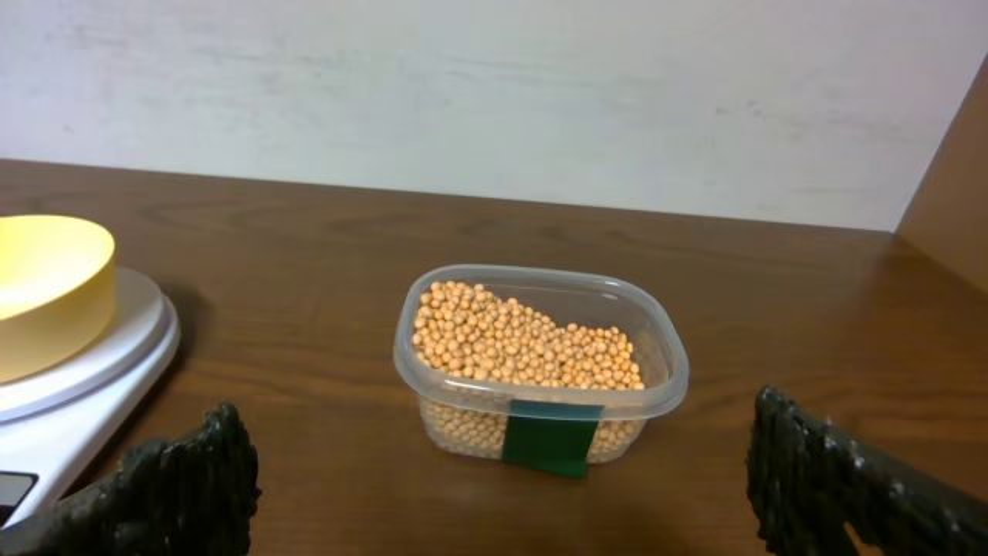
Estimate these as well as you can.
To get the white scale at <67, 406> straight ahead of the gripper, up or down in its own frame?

down

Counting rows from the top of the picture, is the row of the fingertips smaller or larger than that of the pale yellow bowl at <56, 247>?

larger

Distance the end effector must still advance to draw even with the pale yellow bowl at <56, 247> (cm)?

21.4 cm

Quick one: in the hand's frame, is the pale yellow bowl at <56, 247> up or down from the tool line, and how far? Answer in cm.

4.1 cm down

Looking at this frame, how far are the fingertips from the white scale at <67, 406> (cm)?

28.7 cm

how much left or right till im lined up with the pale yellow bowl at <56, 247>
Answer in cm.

27.1 cm to the left

